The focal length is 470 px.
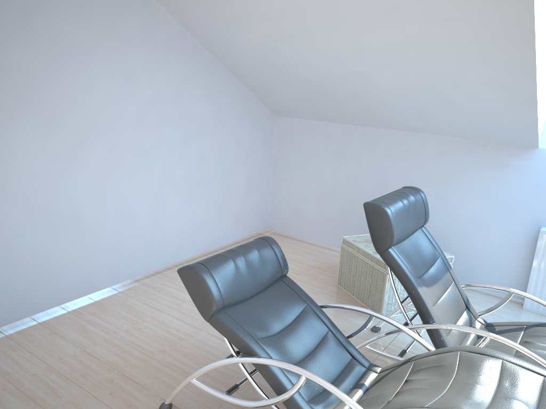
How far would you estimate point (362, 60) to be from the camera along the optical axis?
382 centimetres

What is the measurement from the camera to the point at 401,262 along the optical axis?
9.55ft

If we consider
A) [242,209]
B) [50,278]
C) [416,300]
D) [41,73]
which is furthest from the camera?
[242,209]

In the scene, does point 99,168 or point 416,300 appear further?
point 99,168

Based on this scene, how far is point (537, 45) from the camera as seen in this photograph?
2972 millimetres

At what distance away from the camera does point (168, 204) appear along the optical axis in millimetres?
4630

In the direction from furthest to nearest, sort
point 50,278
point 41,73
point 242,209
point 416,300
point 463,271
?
point 242,209 → point 463,271 → point 50,278 → point 41,73 → point 416,300

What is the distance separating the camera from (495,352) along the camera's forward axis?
2338 millimetres

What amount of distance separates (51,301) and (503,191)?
4.12m

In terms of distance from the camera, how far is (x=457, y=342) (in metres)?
2.98

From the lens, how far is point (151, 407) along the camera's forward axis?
2.83 meters

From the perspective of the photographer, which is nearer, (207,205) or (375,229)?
(375,229)

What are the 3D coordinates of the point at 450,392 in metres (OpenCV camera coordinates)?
(0.78, 0.83, 2.08)

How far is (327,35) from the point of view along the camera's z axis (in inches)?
143

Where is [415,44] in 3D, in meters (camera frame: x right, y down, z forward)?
(1.01, -1.13, 3.35)

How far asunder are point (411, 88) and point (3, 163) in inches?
126

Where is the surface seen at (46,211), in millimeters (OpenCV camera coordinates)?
(-1727, 51, 3599)

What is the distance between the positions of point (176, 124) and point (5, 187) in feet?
5.46

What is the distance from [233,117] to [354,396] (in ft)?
11.2

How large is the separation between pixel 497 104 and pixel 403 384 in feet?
8.15

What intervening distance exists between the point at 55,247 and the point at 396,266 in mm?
2606

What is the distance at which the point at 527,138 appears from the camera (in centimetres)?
415

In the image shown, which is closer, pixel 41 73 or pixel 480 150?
pixel 41 73
